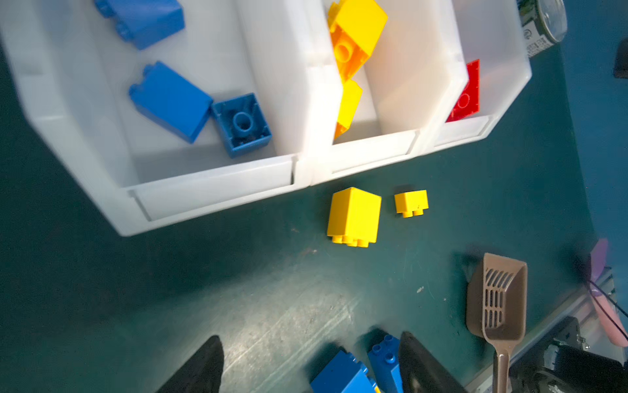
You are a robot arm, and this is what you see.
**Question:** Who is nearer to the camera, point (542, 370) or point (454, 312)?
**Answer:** point (454, 312)

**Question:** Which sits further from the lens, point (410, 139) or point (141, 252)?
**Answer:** point (410, 139)

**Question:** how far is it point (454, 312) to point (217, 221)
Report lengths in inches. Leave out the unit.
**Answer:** 11.2

